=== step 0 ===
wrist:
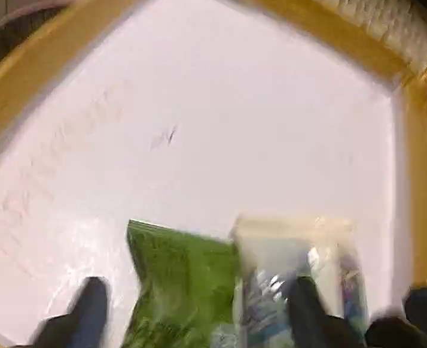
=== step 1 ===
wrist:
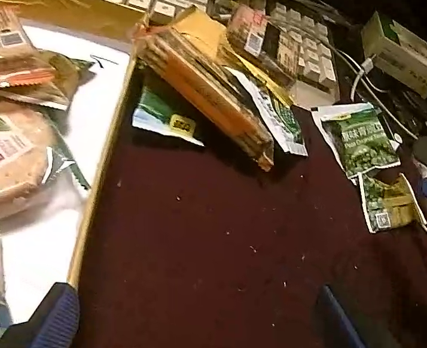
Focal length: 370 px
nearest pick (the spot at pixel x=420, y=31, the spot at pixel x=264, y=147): The spot at pixel x=264, y=147.
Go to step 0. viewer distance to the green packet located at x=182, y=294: 5.3 inches.
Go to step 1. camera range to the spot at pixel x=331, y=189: 11.2 inches.
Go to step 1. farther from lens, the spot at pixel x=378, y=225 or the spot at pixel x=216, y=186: The spot at pixel x=378, y=225.
